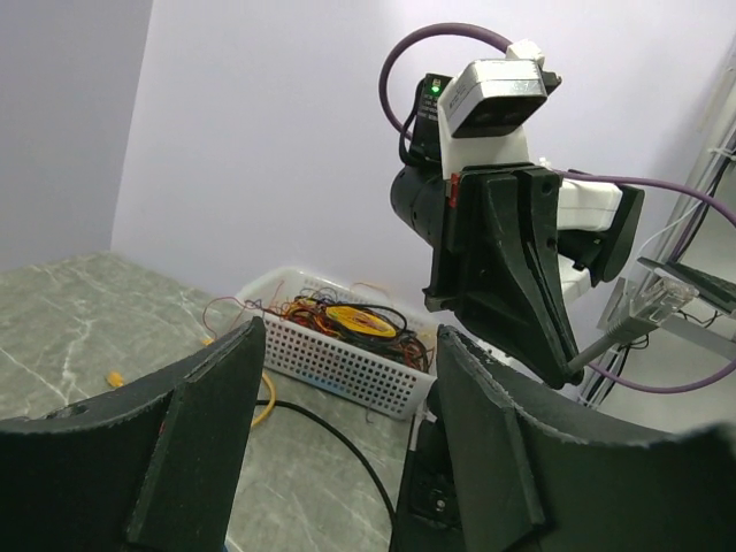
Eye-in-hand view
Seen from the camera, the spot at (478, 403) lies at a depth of 95 millimetres.
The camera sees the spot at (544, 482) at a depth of 60 millimetres.
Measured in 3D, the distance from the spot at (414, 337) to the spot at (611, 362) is 347 millimetres.
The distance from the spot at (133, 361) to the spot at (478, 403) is 635 millimetres.
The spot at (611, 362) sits 784 millimetres from the camera.
